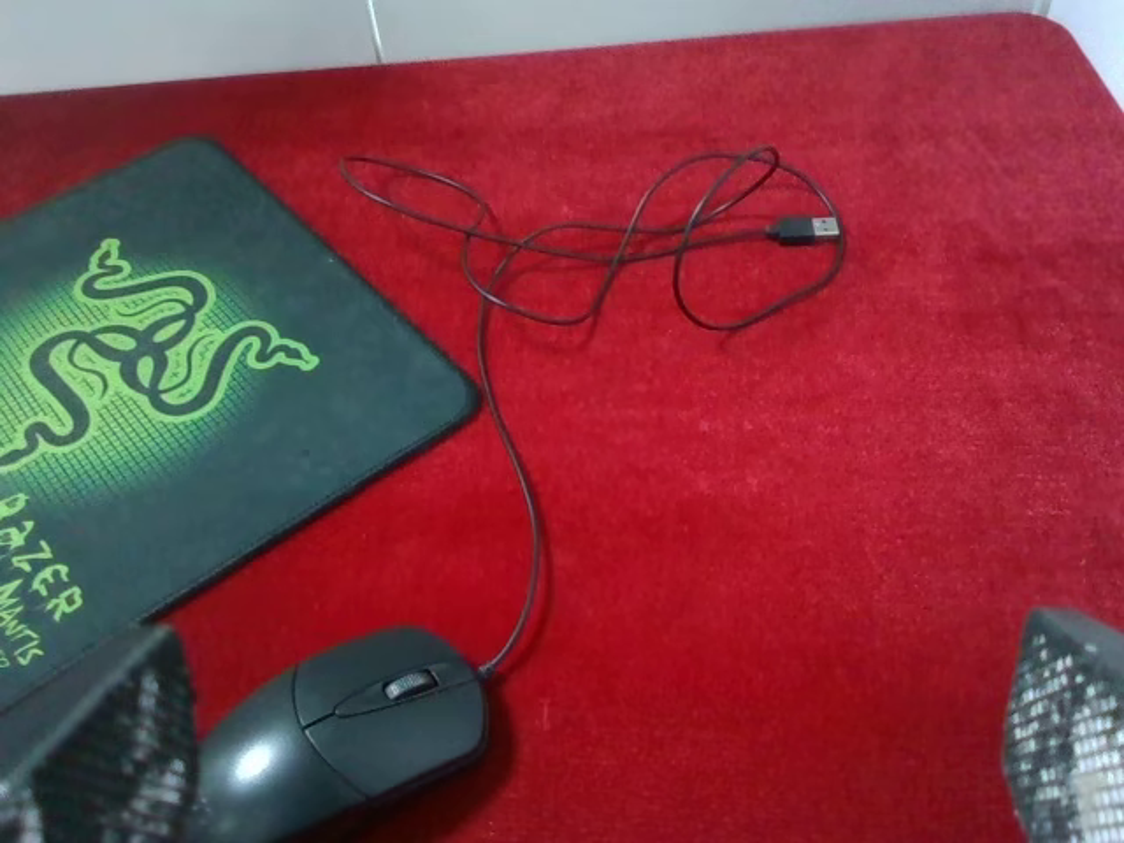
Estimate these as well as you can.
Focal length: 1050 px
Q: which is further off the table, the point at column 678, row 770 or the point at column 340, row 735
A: The point at column 340, row 735 is higher.
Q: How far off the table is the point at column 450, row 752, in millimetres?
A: Its height is 22 mm.
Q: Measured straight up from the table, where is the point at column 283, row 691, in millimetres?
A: Its height is 33 mm.
